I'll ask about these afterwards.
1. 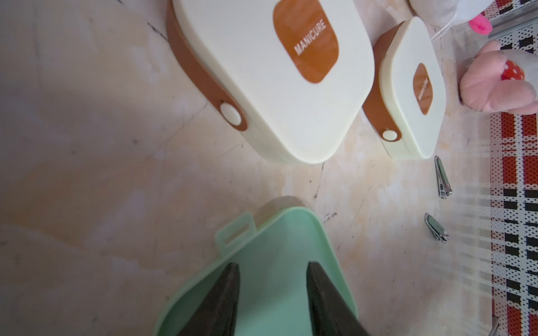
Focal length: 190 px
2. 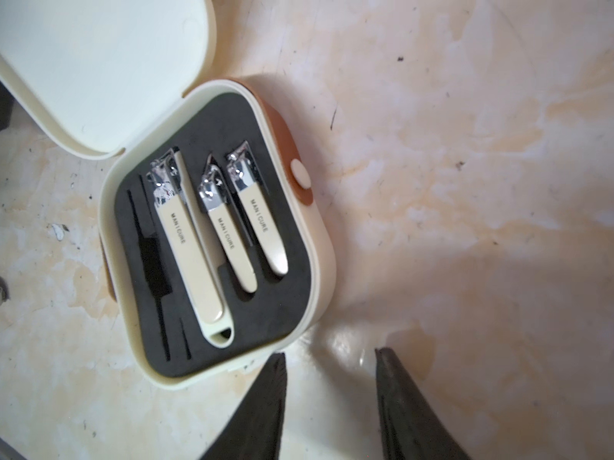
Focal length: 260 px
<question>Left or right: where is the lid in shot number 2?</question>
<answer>Left.</answer>
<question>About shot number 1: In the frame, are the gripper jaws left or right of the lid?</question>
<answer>Left.</answer>
